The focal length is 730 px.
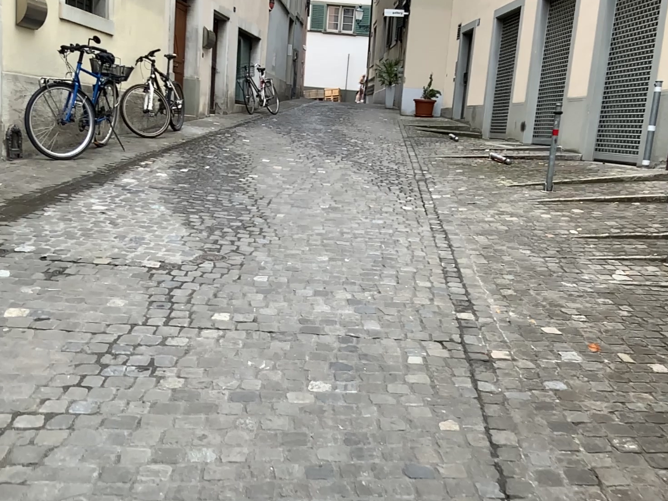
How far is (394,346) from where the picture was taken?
326 cm

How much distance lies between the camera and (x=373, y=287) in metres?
4.03

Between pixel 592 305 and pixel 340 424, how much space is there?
2.07 metres

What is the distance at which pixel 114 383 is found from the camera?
276cm

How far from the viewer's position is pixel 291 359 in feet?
10.0

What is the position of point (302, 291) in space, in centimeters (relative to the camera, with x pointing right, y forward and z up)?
(-17, 389, -22)

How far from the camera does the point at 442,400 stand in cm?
278

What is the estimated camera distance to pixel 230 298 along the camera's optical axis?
3.72 metres

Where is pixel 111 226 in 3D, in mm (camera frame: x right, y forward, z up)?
(-1471, 4853, 157)

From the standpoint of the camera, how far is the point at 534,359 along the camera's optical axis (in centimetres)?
322

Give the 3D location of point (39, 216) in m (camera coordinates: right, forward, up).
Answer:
(-1.98, 4.96, 0.23)

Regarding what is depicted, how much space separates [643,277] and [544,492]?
2812 millimetres

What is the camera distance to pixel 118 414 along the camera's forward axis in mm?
2545

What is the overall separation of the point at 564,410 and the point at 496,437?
39 cm

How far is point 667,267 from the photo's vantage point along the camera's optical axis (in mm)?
4910

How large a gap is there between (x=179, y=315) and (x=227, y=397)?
854 millimetres
